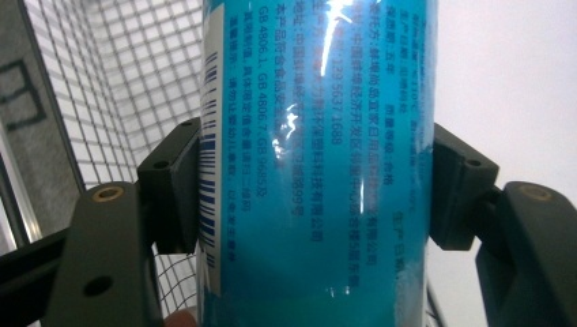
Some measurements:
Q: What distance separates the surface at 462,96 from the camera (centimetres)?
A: 23.8 centimetres
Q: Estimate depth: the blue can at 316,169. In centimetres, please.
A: 6.9 centimetres
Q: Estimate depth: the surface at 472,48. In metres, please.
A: 0.242 metres
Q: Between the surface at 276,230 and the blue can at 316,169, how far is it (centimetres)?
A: 1.7 centimetres
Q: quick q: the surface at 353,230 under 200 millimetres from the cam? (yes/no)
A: Yes
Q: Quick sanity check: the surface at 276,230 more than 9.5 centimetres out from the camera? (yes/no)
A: No
